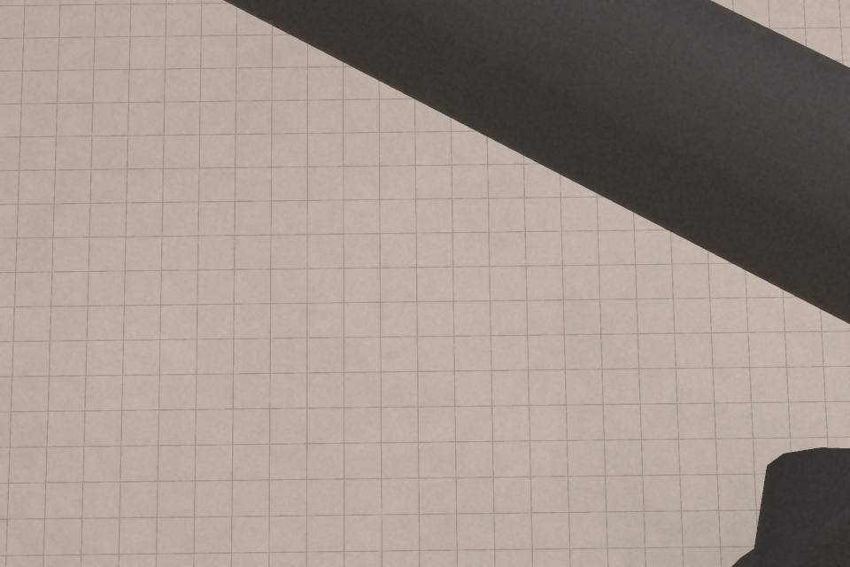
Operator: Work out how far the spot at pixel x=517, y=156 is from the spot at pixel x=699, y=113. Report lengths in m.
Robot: Approx. 0.367 m
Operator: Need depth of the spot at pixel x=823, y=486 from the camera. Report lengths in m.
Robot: Approx. 0.902 m
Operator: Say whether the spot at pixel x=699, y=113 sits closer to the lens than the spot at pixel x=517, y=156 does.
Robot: Yes
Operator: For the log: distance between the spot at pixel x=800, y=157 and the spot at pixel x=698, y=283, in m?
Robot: Approx. 0.361 m
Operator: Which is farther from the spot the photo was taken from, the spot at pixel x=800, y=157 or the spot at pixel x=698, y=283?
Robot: The spot at pixel x=698, y=283
